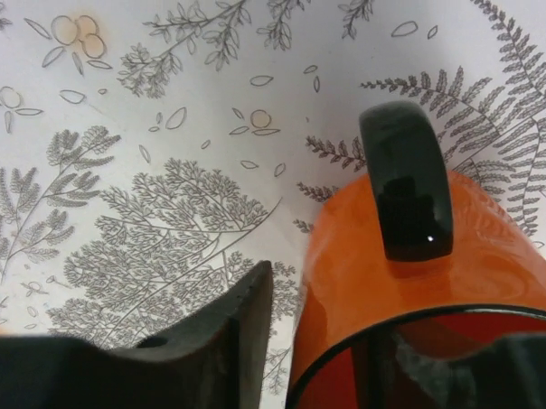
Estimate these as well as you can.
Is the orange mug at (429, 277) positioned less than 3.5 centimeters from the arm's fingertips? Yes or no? No
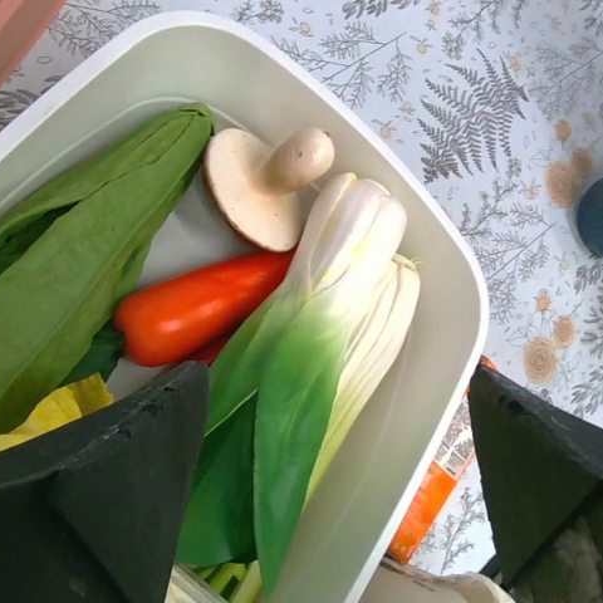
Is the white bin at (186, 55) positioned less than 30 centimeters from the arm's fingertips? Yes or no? Yes
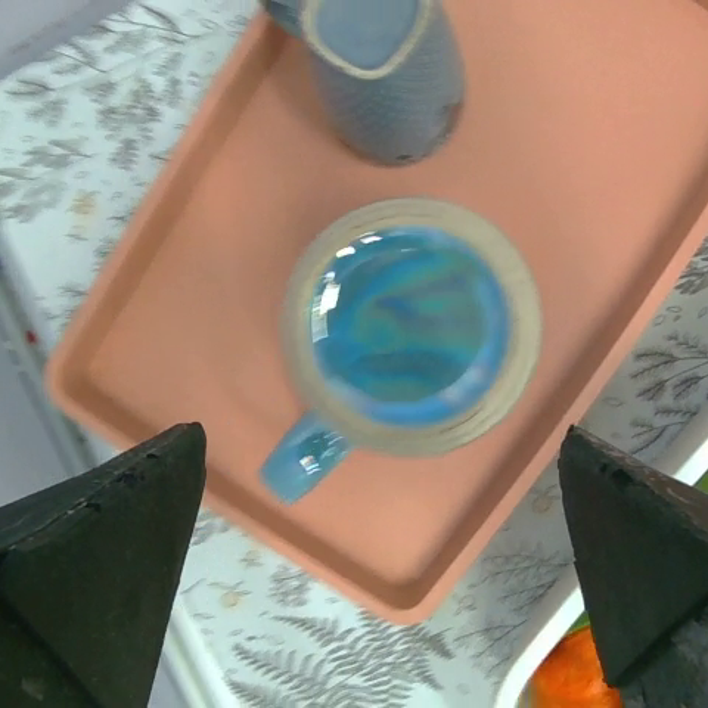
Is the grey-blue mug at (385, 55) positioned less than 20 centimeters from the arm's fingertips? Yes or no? Yes
